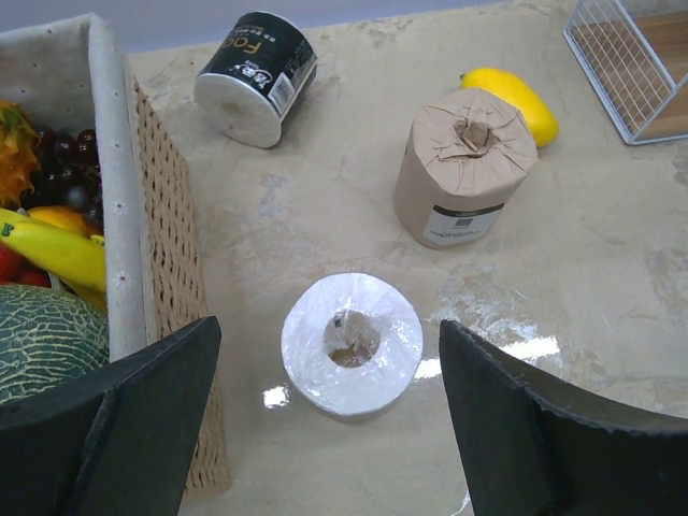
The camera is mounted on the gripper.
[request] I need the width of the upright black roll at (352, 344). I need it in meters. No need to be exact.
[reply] ~0.10 m
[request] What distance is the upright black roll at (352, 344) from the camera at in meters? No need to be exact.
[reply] ~0.29 m
